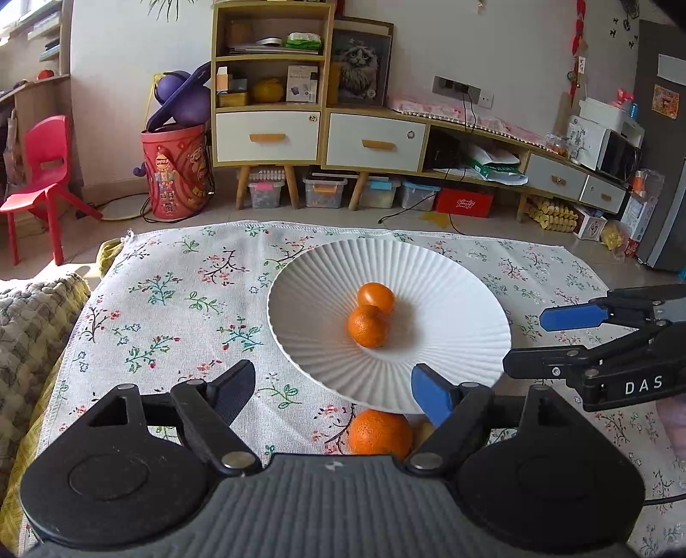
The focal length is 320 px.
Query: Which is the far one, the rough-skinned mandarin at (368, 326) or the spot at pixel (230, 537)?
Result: The rough-skinned mandarin at (368, 326)
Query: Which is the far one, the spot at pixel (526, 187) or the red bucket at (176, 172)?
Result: The spot at pixel (526, 187)
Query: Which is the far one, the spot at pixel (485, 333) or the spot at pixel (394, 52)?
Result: The spot at pixel (394, 52)
